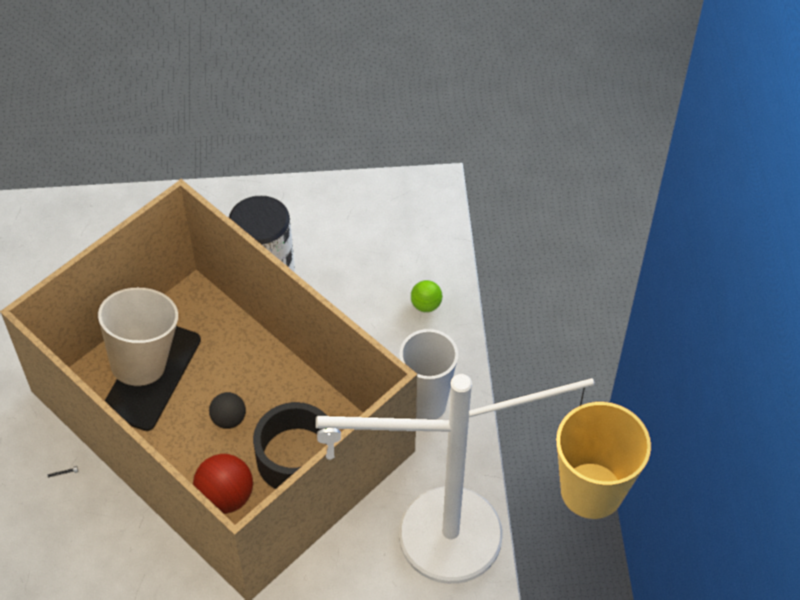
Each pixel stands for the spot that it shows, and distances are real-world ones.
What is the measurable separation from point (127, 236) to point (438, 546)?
19.59 inches

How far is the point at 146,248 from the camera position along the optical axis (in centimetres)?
174.2

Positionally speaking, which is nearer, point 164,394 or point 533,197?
point 164,394

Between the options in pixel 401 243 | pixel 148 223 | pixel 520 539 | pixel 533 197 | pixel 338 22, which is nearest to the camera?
pixel 148 223

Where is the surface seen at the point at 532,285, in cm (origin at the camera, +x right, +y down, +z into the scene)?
(24.8, -2.7, 278.3)

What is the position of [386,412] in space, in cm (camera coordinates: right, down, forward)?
(-1.4, 11.9, 157.2)

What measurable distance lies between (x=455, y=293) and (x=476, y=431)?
196 mm

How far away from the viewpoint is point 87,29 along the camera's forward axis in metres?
3.15

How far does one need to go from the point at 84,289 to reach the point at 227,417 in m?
0.22

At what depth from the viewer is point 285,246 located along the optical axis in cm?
177.8

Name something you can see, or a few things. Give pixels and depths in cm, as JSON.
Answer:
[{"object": "cup", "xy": [600, 456], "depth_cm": 149.9}]

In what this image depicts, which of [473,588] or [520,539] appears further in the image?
[520,539]

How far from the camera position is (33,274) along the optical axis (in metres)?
1.85

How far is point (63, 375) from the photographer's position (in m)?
1.58

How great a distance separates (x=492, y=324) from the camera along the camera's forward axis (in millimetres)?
2733

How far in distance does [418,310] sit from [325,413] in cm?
17.9

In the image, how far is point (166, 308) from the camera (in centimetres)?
172.7

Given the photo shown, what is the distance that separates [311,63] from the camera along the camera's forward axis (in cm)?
310.2
